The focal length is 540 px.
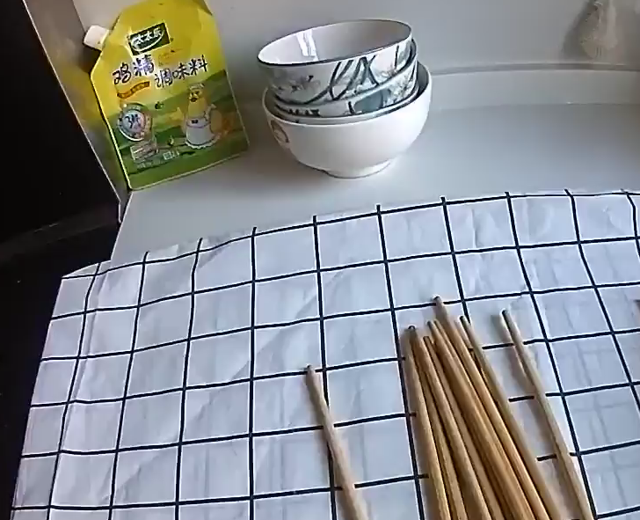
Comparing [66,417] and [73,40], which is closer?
[66,417]

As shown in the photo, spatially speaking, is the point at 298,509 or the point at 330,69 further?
the point at 330,69

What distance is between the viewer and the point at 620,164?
43.5cm

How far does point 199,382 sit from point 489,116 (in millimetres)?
366

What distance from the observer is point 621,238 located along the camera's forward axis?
0.357 m

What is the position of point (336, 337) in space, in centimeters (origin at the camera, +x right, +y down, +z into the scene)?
(1.1, 5.0, 34.9)

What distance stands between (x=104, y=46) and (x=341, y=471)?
1.375ft

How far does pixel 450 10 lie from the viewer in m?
0.456

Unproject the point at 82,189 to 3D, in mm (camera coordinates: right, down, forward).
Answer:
(-228, -77, 484)

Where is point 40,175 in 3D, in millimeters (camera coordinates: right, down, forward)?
(-267, -93, 464)

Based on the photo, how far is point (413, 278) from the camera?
0.368 meters

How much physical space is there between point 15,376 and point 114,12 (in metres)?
0.327

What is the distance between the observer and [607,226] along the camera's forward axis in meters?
0.360

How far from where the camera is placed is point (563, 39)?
469 millimetres

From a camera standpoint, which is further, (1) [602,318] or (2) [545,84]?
(2) [545,84]

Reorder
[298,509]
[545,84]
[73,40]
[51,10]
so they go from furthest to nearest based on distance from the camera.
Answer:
[545,84] → [73,40] → [51,10] → [298,509]

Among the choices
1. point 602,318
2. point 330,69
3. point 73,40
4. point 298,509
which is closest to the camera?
point 298,509

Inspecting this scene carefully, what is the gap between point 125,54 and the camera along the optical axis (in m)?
0.455

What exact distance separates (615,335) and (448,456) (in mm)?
142

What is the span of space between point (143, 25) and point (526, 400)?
446 mm

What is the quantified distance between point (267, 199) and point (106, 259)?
0.153m

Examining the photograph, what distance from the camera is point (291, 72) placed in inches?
14.49

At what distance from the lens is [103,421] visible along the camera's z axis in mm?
338
